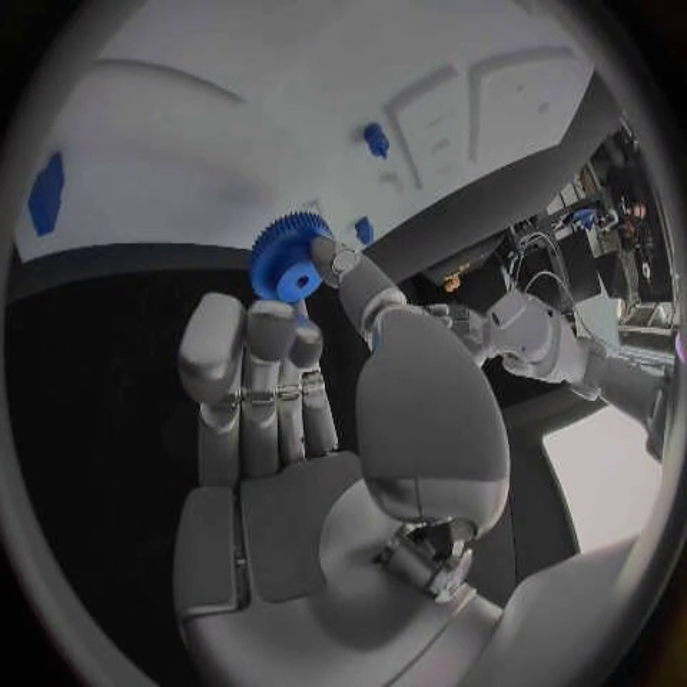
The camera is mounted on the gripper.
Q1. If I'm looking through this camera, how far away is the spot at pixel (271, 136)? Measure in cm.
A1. Roughly 8.9 cm

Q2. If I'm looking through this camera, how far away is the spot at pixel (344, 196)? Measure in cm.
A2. Roughly 17.0 cm

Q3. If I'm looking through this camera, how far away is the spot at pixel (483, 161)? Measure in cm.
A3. Roughly 14.6 cm

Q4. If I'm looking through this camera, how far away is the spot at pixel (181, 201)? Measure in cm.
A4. Roughly 9.5 cm

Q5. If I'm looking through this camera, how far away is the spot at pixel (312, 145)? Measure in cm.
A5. Roughly 10.7 cm

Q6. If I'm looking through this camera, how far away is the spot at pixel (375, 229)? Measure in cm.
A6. Roughly 25.5 cm

